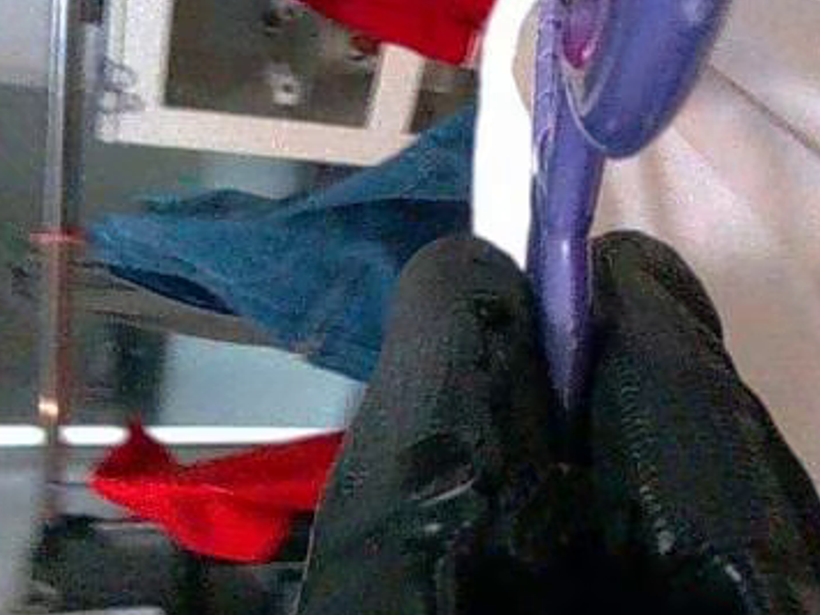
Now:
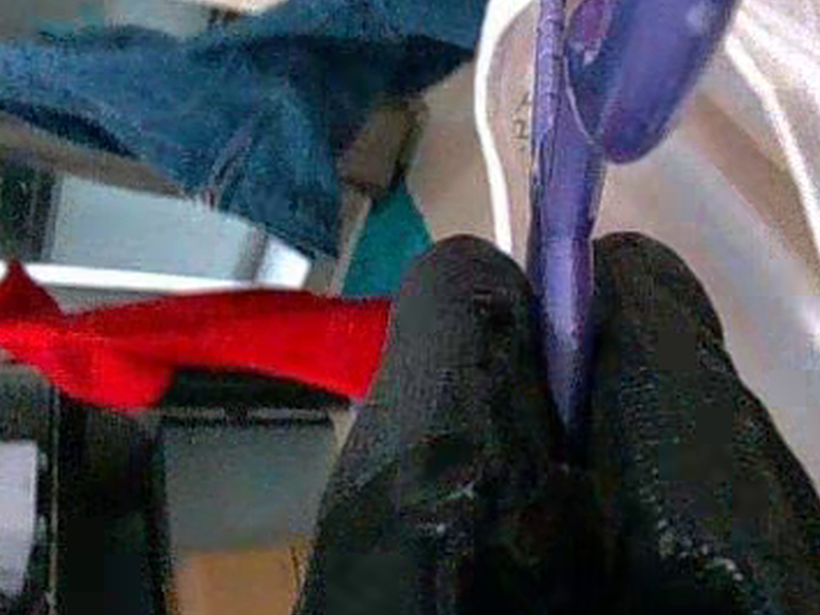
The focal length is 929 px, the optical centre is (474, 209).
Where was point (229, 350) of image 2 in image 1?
hidden
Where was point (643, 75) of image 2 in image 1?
on the gripper
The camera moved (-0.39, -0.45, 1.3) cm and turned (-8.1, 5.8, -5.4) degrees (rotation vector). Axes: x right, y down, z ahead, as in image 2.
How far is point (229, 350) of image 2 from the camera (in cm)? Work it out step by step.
In image 1: hidden, so can't triangulate
Depth by eye ≈ 73.2 cm
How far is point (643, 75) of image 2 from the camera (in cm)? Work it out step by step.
In image 1: it moves with the camera, so can't triangulate
Depth by eye ≈ 5.7 cm
